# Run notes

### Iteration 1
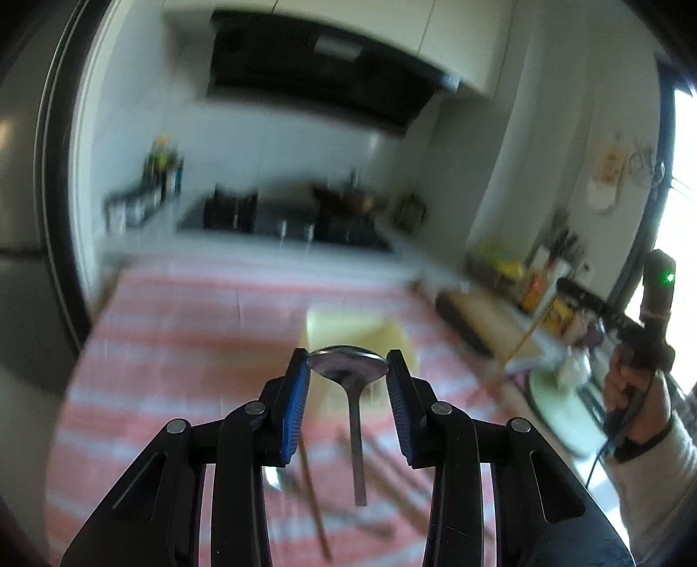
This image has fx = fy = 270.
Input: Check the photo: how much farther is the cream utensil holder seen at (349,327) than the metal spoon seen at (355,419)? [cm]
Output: 34.2
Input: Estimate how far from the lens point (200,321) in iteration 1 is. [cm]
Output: 48.9

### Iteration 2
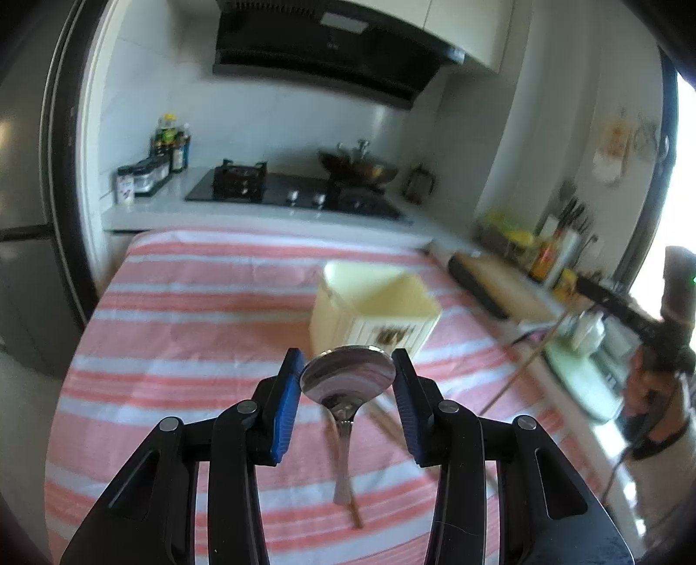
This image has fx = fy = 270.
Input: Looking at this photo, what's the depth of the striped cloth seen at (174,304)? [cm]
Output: 40.8

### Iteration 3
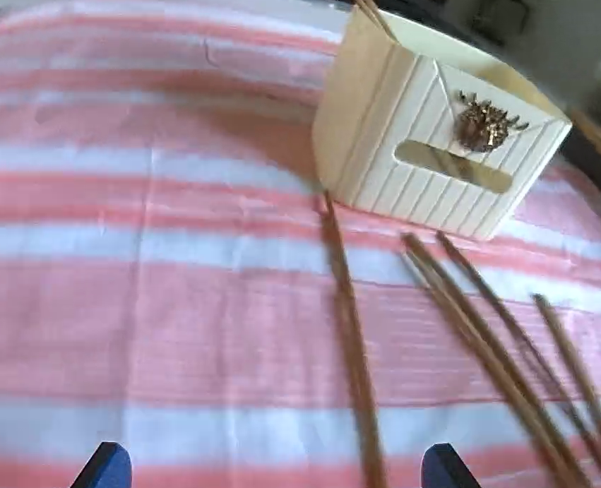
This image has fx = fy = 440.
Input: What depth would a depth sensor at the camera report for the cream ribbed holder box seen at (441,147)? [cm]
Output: 28.1
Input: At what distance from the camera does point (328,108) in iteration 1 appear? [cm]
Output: 92.5

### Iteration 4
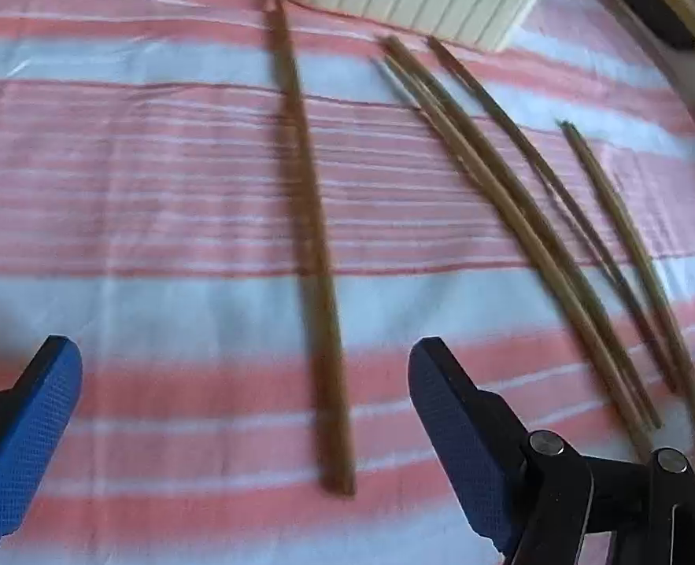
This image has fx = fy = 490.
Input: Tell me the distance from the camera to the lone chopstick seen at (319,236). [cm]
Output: 16.5
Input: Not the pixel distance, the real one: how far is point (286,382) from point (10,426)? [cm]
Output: 8.2
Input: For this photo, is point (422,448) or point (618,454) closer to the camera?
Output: point (422,448)
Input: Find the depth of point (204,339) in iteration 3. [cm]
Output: 20.2
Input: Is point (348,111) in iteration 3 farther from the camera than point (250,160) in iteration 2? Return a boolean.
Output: False
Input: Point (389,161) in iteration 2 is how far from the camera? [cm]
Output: 123.3
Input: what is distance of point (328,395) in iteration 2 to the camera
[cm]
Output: 10.6
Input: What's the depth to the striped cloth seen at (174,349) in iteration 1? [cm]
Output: 40.6
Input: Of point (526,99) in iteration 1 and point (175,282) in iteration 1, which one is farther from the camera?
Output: point (526,99) in iteration 1
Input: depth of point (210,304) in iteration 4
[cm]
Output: 14.1
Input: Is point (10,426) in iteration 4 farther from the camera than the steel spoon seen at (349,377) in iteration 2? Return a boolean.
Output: False
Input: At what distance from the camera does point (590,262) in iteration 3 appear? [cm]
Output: 39.8
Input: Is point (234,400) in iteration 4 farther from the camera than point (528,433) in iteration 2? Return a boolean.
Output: True
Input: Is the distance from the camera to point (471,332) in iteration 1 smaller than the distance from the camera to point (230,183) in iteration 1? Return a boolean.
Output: True
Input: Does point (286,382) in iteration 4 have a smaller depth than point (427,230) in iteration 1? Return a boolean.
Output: True
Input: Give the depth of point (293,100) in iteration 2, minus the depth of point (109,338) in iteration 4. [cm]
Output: 82.3
